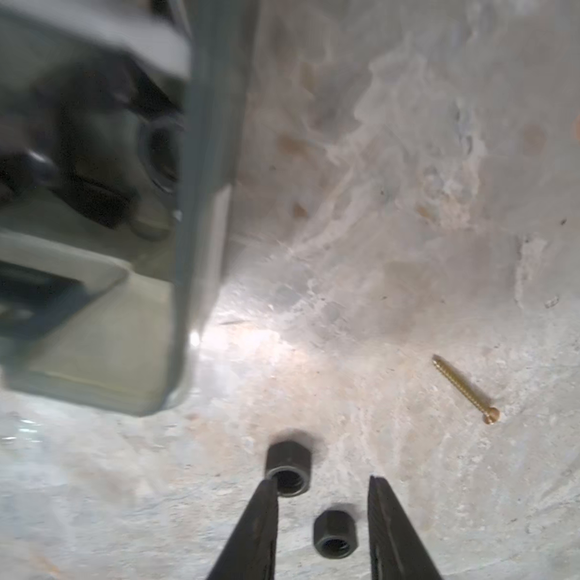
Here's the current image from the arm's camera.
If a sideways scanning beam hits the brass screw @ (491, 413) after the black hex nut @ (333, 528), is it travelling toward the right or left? right
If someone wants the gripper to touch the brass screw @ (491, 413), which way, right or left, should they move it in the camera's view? right
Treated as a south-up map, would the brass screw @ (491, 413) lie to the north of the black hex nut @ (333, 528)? no
